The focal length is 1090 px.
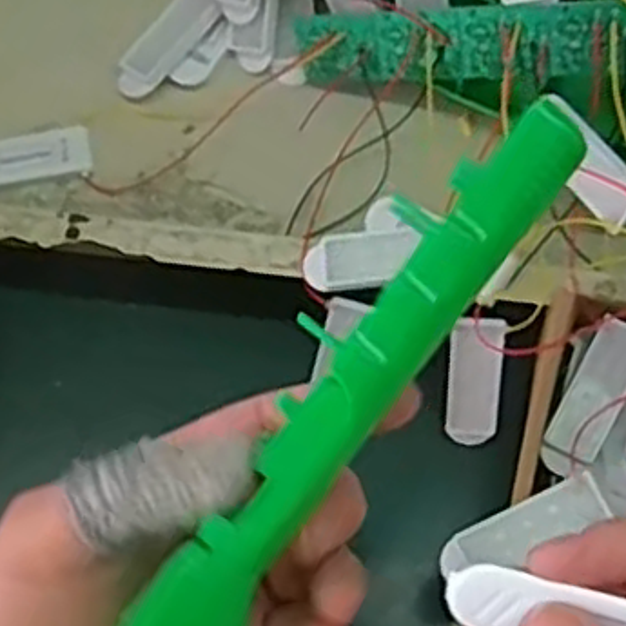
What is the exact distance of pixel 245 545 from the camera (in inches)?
9.60

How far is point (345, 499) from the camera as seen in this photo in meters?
0.279

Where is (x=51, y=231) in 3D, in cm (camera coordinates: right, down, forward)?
(-9.6, -2.9, 41.9)

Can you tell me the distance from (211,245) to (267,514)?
187 millimetres

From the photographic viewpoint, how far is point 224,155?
445 mm

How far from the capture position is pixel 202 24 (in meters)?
0.455

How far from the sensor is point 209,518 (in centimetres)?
24.3

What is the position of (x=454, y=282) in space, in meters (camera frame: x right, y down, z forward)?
(0.032, -0.007, 0.245)

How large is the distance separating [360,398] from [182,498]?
0.046 metres

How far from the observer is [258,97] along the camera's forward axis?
0.442 metres

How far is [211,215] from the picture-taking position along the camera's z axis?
17.39 inches

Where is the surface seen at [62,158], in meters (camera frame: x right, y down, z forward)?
(-0.097, -0.058, 0.445)

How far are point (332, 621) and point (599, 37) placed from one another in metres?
0.231

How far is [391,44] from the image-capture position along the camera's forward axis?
1.395 feet

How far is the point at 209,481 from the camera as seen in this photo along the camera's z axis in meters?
0.242
